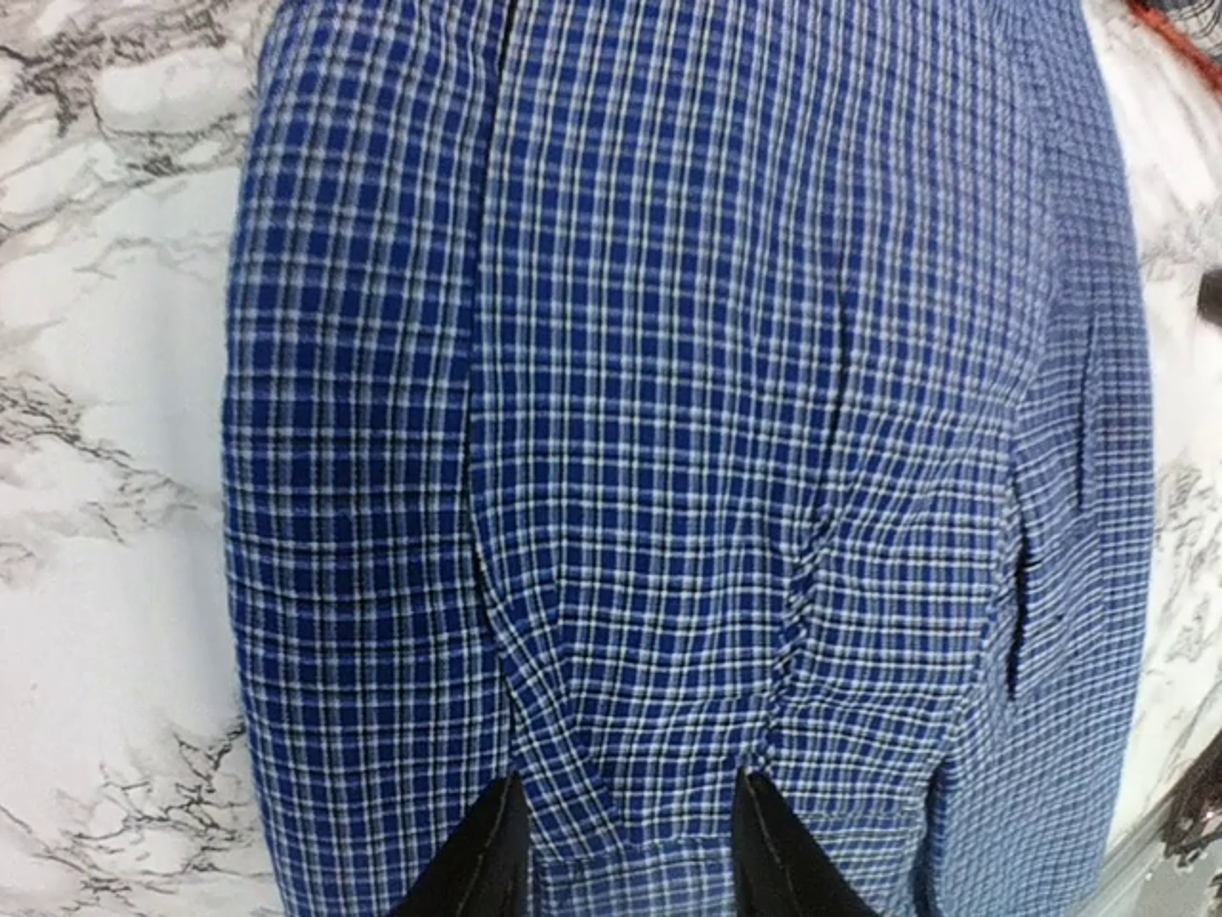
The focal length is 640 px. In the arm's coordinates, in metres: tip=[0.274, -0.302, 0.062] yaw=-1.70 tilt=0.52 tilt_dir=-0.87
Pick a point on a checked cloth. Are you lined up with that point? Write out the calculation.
Checked cloth: at (724, 384)
Going straight down, the gripper lands at: (556, 703)
Gap right in the picture ≈ 0.041 m
Gap up in the picture ≈ 0.069 m
Picture right, in the arm's axes = (cos(yaw), sin(yaw)) = (cos(-1.70), sin(-1.70)) = (-0.129, -0.992)
Picture up, in the arm's axes = (-sin(yaw), cos(yaw)) = (0.992, -0.129)
Move = gap right × picture right + gap up × picture up = 0.041 × (-0.129, -0.992) + 0.069 × (0.992, -0.129) = (0.063, -0.050) m
Goal = tip + move = (0.274, -0.302) + (0.063, -0.050) = (0.337, -0.352) m
Length of the move = √(0.063² + (-0.050)²) = 0.080 m
Lined up (within 0.02 m)? 0.080 ≥ 0.02, so no
